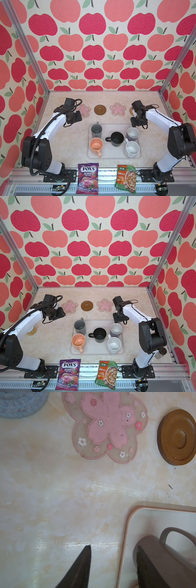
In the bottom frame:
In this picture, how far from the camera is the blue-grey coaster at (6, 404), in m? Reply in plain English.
0.145 metres.
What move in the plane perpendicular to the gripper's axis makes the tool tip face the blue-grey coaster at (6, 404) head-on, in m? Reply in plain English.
You'd go 0.142 metres left and 0.116 metres up.
